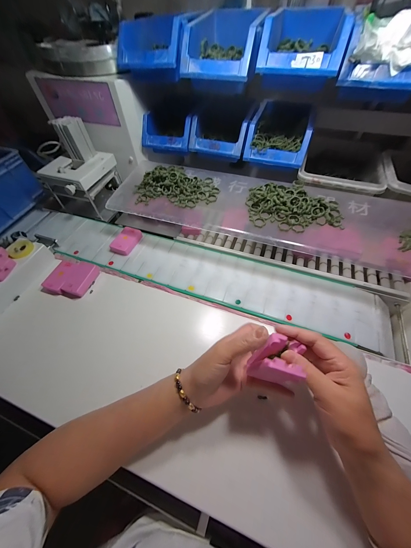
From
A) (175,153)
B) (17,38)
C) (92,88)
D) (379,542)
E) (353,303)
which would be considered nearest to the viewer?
(379,542)

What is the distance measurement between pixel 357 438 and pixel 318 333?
0.096 meters

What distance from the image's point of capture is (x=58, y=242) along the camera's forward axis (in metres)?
0.478

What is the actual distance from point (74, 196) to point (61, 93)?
22.8 centimetres

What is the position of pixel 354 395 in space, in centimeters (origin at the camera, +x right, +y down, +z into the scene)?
(14.8, 12.0, 20.5)

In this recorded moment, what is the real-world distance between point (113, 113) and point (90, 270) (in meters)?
0.355

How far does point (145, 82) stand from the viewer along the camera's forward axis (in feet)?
1.479

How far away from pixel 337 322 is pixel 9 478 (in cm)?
47.4

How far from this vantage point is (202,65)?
1.171 feet

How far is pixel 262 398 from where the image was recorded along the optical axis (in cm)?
30.4

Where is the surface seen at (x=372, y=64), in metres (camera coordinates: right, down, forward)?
(0.241, -0.303, 0.298)

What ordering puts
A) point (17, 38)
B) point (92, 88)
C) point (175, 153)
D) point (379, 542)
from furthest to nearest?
point (17, 38) > point (175, 153) > point (92, 88) > point (379, 542)

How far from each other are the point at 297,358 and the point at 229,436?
153 mm

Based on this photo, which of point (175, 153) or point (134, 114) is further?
point (175, 153)

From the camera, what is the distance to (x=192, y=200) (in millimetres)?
407

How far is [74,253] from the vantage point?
46.7 cm

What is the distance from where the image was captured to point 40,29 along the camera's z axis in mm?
762

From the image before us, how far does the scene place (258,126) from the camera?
0.441m

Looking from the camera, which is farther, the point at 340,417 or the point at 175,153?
the point at 175,153

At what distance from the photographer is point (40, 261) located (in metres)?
0.438

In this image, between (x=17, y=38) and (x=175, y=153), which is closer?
(x=175, y=153)

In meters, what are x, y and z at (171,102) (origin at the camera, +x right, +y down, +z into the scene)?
(-0.083, -0.416, 0.500)

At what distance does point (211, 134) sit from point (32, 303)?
1.817 ft
